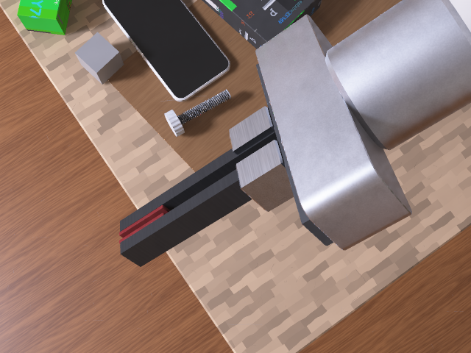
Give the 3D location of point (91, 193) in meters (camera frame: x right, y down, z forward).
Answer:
(-0.349, 0.040, 1.520)

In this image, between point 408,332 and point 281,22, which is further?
point 408,332

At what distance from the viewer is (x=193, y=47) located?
717mm

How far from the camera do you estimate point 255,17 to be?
695 mm

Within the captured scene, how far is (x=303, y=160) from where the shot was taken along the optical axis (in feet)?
0.978

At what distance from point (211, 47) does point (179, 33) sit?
0.132 feet

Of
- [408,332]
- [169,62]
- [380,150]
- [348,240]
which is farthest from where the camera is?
[408,332]

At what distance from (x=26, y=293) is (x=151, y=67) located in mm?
936

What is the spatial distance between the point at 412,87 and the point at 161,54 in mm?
464

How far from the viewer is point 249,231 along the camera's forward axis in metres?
0.681

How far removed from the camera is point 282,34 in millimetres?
366

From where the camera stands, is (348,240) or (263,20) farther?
(263,20)

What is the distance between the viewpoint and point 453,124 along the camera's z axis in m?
0.714

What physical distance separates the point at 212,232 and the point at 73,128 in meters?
0.972

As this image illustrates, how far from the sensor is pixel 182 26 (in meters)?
0.723

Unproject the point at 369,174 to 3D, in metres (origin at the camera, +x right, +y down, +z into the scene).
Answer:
(0.058, -0.001, 0.272)

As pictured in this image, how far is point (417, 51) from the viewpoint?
28.9 centimetres
